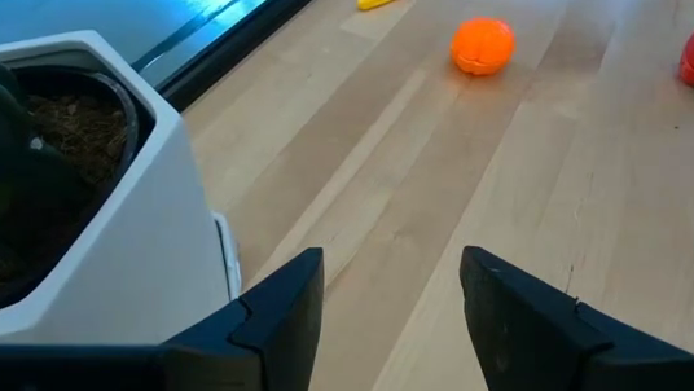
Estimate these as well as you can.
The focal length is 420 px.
which one closer to camera, point 641,174 or point 304,346?
A. point 641,174
B. point 304,346
Answer: B.
What depth would a depth sensor at the camera report for point 374,273?
A. 41.8 inches
B. 10.1 inches
C. 20.6 inches
Answer: B.
Has point 513,102 got more than 30 inches of space between it and the camera?
A. No
B. Yes
Answer: A.
Camera-to-point 615,22 range?
A. 15.8 inches
B. 29.8 inches
C. 4.5 inches
D. 8.4 inches
Answer: A.
